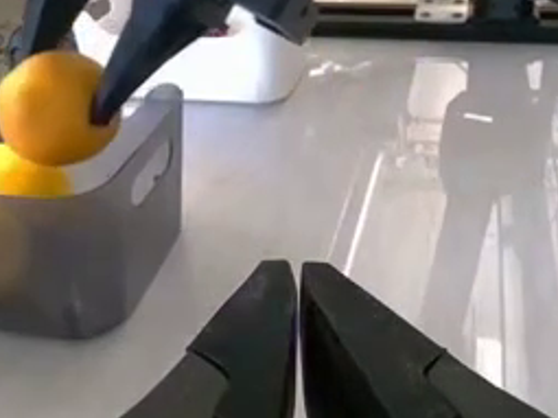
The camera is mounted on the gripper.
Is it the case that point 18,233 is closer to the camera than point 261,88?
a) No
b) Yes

b) Yes

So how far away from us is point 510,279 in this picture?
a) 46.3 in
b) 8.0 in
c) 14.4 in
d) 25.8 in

c) 14.4 in

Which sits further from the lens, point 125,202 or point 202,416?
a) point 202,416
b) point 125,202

b) point 125,202

